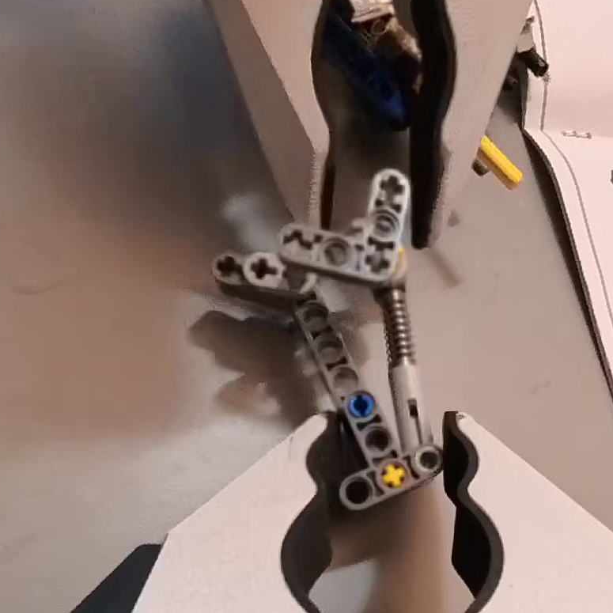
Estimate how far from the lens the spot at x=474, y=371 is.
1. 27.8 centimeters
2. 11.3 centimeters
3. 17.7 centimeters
3

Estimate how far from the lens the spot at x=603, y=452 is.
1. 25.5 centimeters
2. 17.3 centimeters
2

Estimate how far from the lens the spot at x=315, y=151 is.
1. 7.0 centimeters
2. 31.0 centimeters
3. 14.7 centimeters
3

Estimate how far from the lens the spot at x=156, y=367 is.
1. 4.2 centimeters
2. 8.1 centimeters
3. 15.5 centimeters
3

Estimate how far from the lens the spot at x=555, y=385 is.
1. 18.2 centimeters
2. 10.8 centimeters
1

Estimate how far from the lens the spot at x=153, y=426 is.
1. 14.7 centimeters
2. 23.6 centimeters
1

